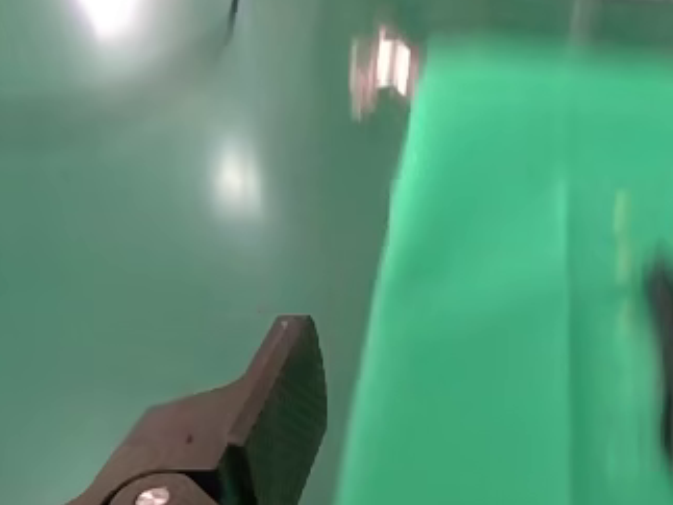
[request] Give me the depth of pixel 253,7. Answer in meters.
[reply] approximately 0.802 m
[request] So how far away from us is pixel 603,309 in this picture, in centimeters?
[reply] approximately 59.9 cm
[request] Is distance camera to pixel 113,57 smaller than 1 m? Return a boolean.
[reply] true
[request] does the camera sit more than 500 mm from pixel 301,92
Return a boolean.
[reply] true
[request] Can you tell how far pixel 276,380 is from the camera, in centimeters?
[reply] approximately 12.9 cm
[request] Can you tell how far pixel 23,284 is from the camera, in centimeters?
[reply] approximately 63.6 cm
